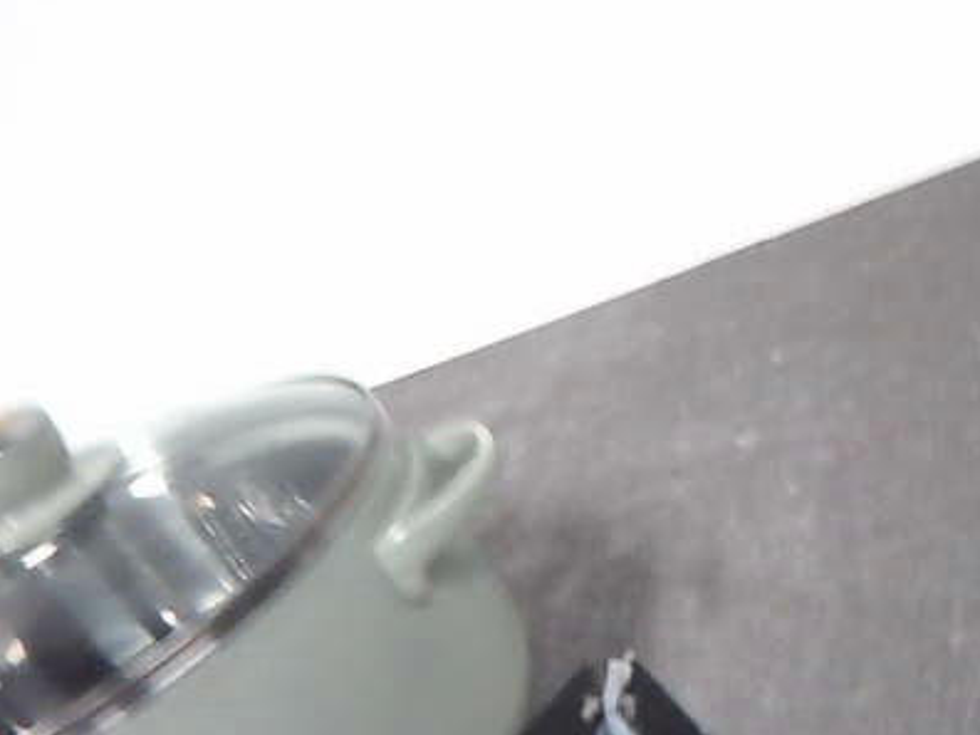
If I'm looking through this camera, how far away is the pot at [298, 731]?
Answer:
32.6cm.
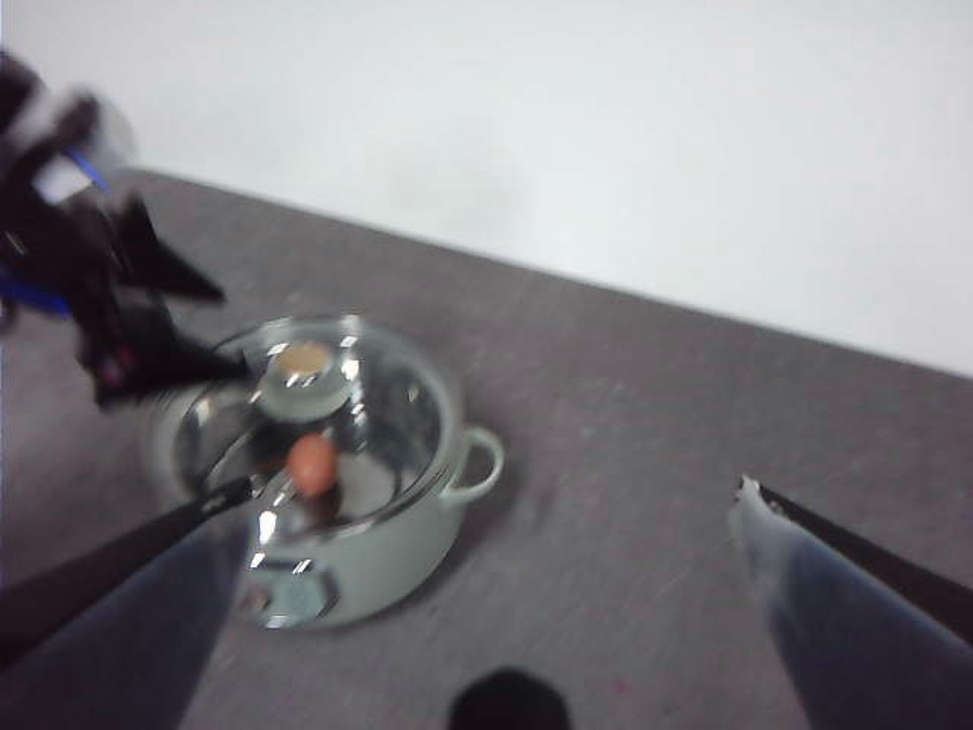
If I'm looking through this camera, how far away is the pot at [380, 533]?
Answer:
47.6cm.
